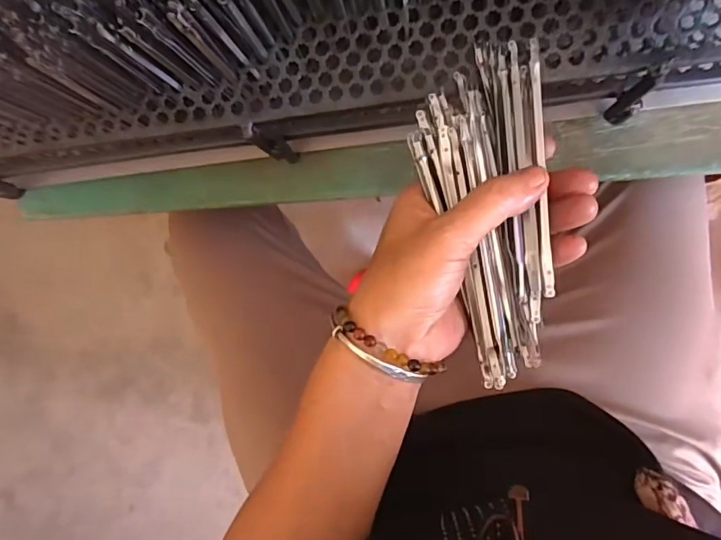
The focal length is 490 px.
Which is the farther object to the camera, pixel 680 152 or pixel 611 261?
pixel 611 261

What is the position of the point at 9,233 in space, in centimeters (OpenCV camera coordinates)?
(-82.8, -8.5, 116.0)

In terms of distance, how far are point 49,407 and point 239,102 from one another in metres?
1.09

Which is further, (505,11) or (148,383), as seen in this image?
(148,383)

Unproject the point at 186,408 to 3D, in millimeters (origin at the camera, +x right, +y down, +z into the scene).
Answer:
(-360, 286, 1018)

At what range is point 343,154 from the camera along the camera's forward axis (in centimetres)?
34.8

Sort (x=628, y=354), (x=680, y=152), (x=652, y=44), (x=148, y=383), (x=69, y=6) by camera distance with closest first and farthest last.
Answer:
(x=69, y=6)
(x=652, y=44)
(x=680, y=152)
(x=628, y=354)
(x=148, y=383)

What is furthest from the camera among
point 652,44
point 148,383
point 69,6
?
point 148,383

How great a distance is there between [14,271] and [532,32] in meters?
1.28

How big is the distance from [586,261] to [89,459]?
1149 millimetres

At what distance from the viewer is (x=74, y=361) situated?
1093 millimetres

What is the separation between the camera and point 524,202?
0.746 ft

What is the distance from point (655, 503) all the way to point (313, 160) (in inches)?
12.49

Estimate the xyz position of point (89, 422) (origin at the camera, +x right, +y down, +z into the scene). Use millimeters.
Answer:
(-613, 346, 1111)

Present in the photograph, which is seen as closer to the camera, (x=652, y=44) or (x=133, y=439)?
(x=652, y=44)

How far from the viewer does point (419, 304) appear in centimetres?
22.7

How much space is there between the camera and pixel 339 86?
0.910 ft

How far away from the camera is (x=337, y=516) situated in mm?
262

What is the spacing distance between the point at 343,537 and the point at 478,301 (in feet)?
0.48

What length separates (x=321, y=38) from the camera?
0.28 metres

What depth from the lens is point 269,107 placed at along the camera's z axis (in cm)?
28.4

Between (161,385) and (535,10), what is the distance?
38.36 inches

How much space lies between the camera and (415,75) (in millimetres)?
270
